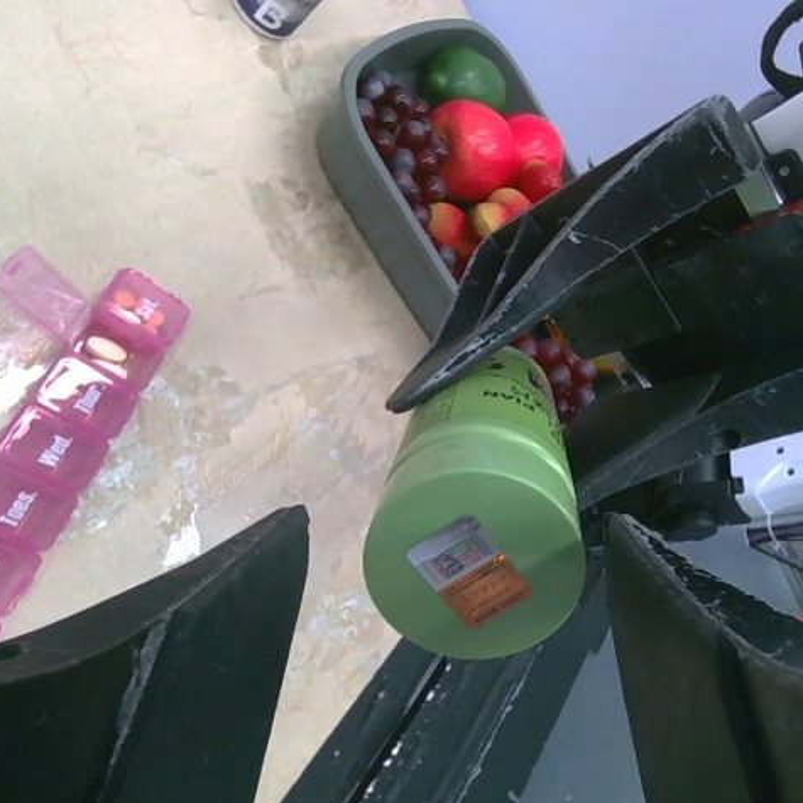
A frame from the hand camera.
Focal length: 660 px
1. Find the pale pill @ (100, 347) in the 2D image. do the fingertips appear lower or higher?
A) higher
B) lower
B) lower
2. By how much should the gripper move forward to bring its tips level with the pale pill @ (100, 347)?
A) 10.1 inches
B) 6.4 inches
B) 6.4 inches
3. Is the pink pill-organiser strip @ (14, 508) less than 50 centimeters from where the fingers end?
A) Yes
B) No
A) Yes
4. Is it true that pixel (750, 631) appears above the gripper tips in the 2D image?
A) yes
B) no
B) no
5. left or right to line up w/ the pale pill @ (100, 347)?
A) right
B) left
B) left
